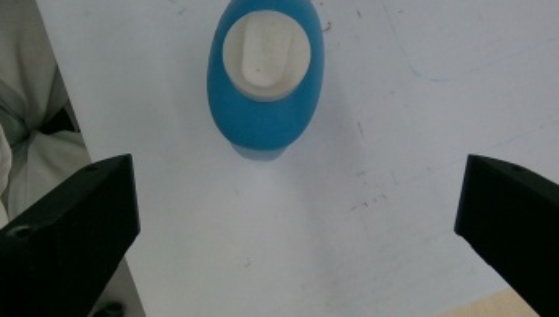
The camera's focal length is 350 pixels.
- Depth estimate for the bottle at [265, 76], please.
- Depth: 11.8 cm.
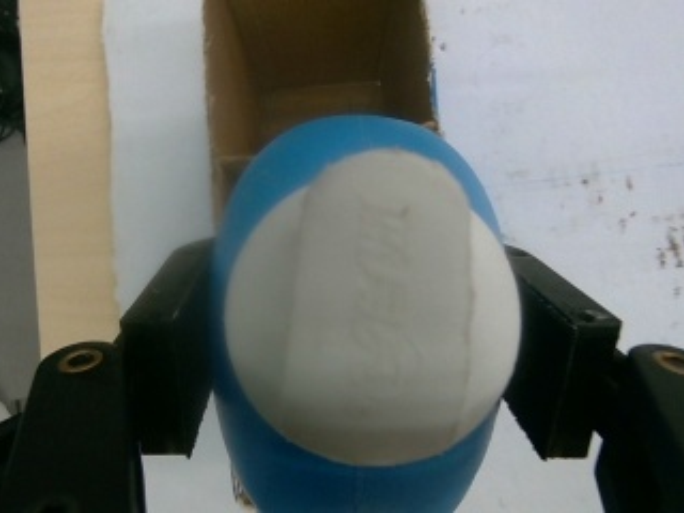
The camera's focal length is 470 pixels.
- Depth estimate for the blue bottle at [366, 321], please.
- Depth: 6.7 cm.
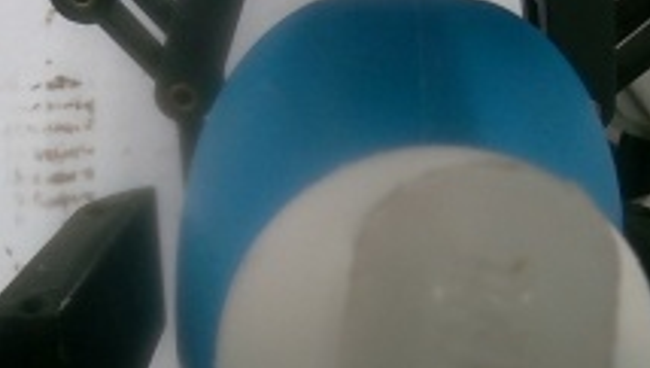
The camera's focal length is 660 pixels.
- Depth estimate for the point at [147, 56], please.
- Depth: 11.4 cm.
